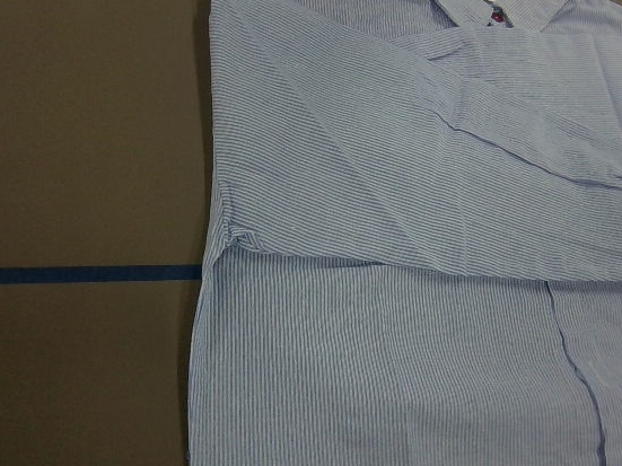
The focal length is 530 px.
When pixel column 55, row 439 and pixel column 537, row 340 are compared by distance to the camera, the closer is pixel column 55, row 439.
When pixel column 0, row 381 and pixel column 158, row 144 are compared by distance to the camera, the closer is pixel column 0, row 381.
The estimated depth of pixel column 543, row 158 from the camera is 42.8 cm.
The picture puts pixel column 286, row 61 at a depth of 41.0 cm.
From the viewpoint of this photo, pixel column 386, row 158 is 39.4 cm away.
